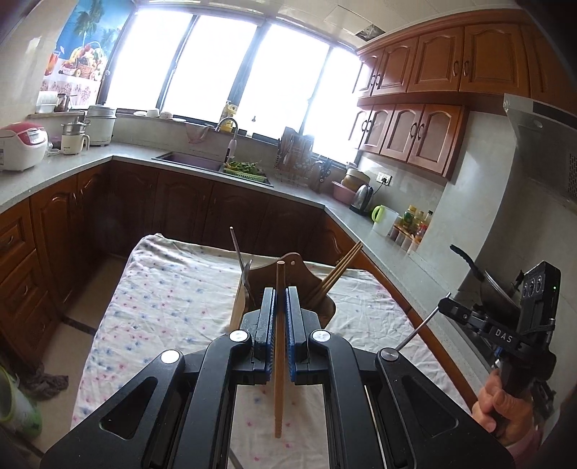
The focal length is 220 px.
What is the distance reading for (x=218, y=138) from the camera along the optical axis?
1.588m

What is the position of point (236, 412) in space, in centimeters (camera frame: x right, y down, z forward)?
(-5.9, 25.0, 24.1)

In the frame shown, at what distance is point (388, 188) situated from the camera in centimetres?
159.3

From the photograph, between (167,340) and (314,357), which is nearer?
(314,357)

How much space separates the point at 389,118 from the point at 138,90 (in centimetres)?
212.7

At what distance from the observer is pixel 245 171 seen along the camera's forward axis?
4.605 ft

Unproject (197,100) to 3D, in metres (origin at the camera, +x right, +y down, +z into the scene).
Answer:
(-0.705, -1.196, 1.604)

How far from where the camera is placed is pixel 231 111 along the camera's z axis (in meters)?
1.559

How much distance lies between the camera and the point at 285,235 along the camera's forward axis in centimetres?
147.1

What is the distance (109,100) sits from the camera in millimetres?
1354

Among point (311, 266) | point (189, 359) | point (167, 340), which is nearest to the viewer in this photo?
point (189, 359)

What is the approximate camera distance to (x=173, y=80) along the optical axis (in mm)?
1467

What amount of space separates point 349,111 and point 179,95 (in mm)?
1577

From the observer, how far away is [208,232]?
4.528ft

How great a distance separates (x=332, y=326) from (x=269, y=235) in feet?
3.335

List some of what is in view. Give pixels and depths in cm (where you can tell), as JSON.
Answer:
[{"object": "brown wooden utensil holder", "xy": [289, 269]}, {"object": "metal utensil", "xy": [240, 258]}, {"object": "metal handle", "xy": [420, 327]}, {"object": "wooden chopstick", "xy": [280, 379]}, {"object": "floral cloth", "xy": [173, 289], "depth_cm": 42.4}, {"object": "wok", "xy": [498, 289]}]

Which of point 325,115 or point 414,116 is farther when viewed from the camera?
point 325,115

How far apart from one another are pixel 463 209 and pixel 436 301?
455mm
